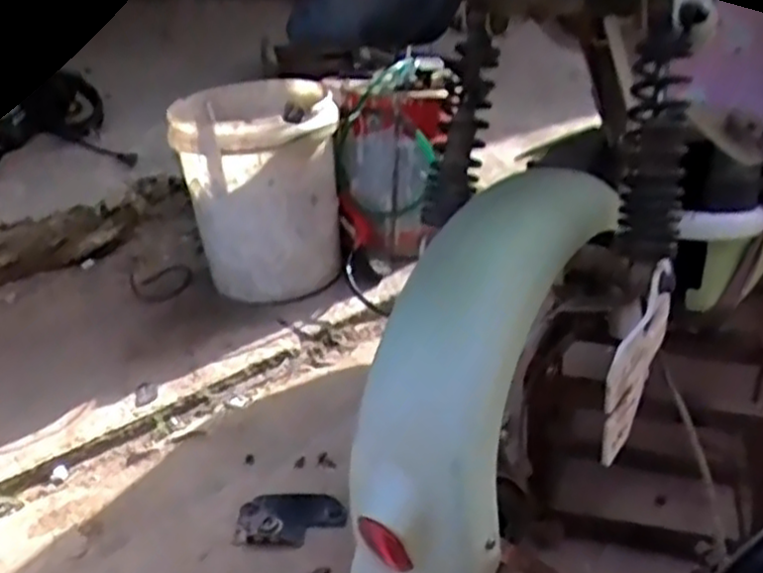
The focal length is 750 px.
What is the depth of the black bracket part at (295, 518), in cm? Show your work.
Edge pixels: (237, 520), (347, 520)
True span ≈ 13.7 cm
Span in the image = 347 − 237 = 110 px
Distance from the camera = focal length × true span / span in the image = 750 × 13.7 / 110 = 93.4 cm
